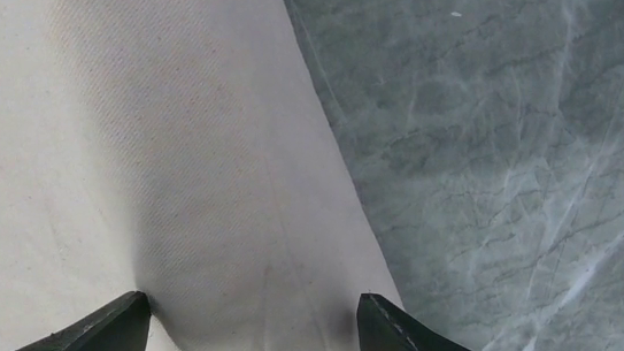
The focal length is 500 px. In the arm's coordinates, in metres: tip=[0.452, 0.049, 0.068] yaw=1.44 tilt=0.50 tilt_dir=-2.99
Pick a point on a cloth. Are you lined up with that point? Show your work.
Cloth: pixel (58, 147)
Going straight down, the gripper lands at: (280, 234)
Gap right in the picture ≈ -0.066 m
Gap up in the picture ≈ 0.041 m
Picture right, in the arm's axes = (cos(yaw), sin(yaw)) = (cos(1.44), sin(1.44)) = (0.130, 0.991)
Picture up, in the arm's axes = (-sin(yaw), cos(yaw)) = (-0.991, 0.130)
Move = gap right × picture right + gap up × picture up = -0.066 × (0.130, 0.991) + 0.041 × (-0.991, 0.130) = (-0.049, -0.060) m
New position = tip + move = (0.452, 0.049) + (-0.049, -0.060) = (0.403, -0.011) m
Distance to move = √((-0.049)² + (-0.060)²) = 0.077 m
Lined up (within 0.02 m)? 0.077 ≥ 0.02, so no
